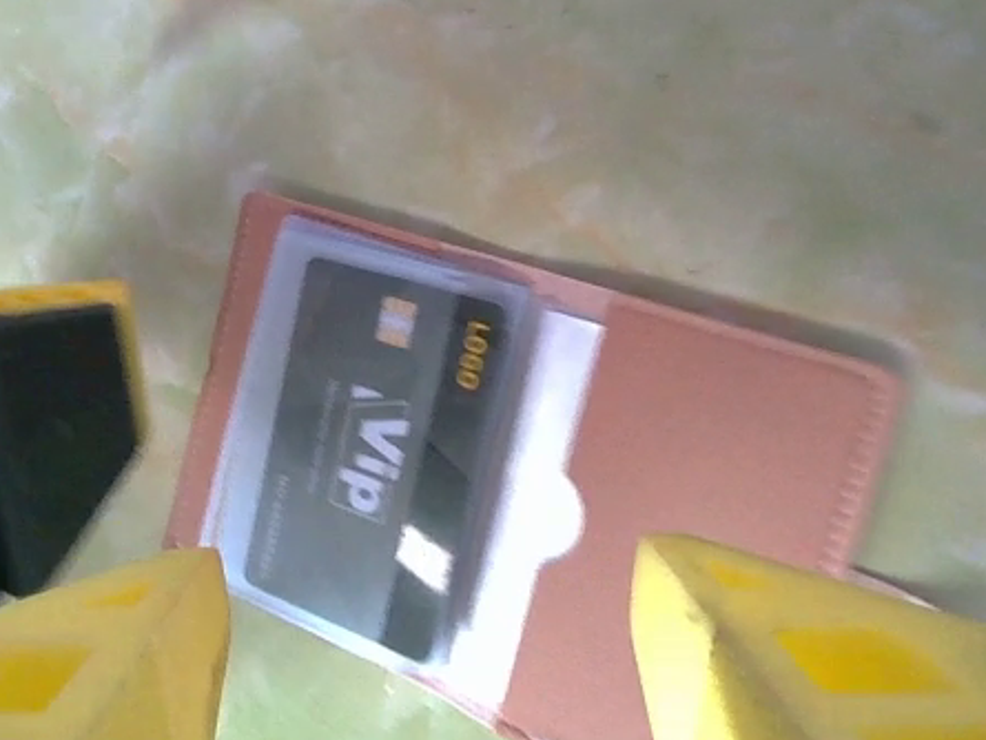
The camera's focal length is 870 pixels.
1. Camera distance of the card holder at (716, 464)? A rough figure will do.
183 millimetres
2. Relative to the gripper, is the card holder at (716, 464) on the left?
no
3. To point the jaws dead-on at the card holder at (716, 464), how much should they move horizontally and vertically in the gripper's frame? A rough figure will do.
63 millimetres to the right and 48 millimetres down
